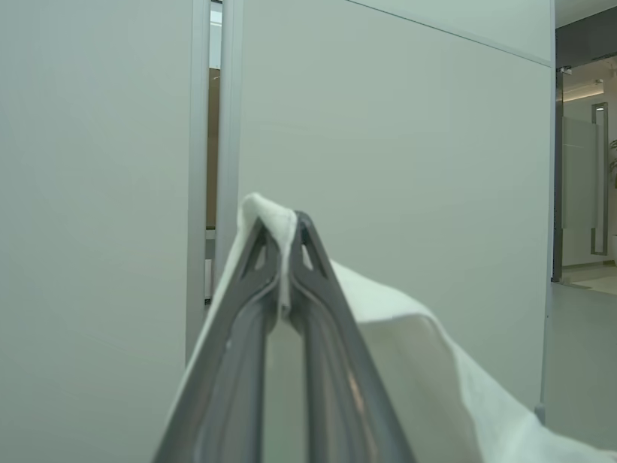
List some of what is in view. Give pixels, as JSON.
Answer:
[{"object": "garment", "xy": [467, 389]}]

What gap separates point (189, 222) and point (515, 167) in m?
0.907

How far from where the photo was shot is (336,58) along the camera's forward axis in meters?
0.744

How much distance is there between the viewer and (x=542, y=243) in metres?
1.130

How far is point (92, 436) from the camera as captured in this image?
564 millimetres

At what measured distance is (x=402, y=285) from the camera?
2.824 feet

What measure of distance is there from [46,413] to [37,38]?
57.6 cm

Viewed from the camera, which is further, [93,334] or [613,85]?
[613,85]

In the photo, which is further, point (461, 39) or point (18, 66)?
point (461, 39)

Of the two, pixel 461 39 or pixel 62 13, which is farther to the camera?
pixel 461 39

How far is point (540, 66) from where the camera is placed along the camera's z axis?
3.607ft

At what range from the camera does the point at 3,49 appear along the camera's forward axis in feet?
1.533

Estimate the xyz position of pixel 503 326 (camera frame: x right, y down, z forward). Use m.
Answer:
(0.523, 0.254, 1.051)

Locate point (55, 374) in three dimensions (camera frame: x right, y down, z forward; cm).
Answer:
(-38.8, 22.2, 53.3)

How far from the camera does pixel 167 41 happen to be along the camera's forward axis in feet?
1.912

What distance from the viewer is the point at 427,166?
88.6cm

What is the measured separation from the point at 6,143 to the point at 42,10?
0.702 ft

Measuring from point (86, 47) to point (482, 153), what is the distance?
0.927 meters
